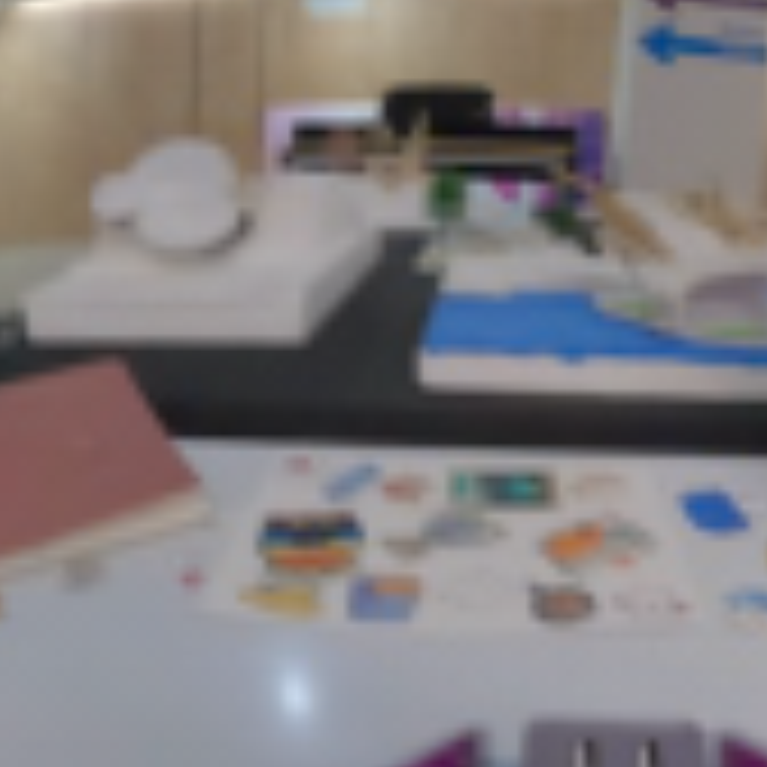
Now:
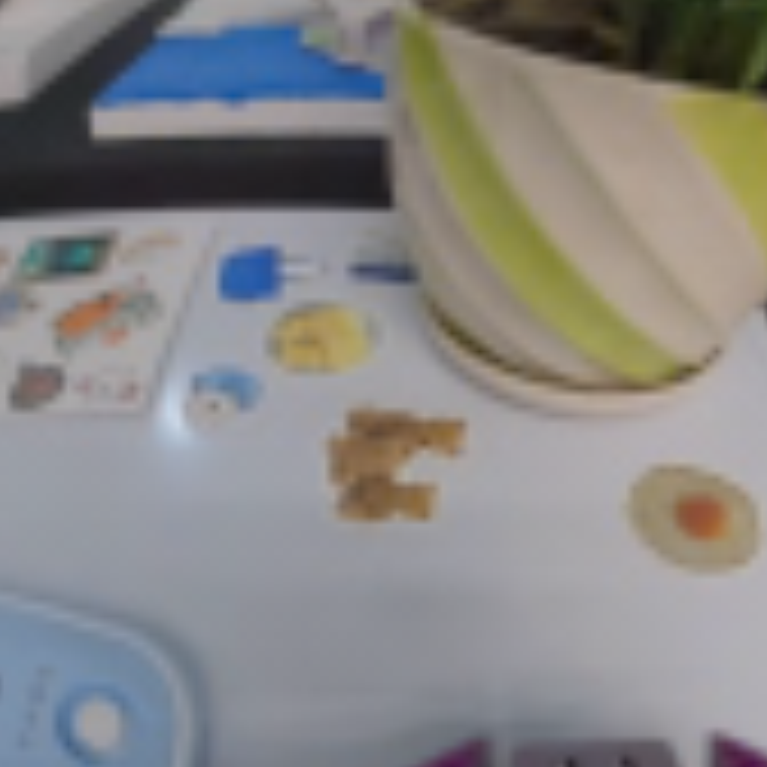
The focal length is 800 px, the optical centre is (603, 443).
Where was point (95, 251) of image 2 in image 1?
[536, 485]
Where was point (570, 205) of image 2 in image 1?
out of view
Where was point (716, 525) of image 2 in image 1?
out of view
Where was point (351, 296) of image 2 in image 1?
out of view
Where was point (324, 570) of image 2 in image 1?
out of view
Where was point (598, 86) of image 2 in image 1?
out of view
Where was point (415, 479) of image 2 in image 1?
out of view
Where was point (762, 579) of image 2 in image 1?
out of view
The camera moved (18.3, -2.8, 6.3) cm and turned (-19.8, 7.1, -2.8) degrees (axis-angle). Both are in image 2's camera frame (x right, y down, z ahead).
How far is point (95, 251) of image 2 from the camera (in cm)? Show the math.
Same point in image 1: (536, 485)
Lens distortion: too large to triangulate
Estimated depth ~ 35.6 cm
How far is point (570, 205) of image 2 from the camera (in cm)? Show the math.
Same point in image 1: out of view, so can't triangulate
Estimated depth ~ 23.9 cm
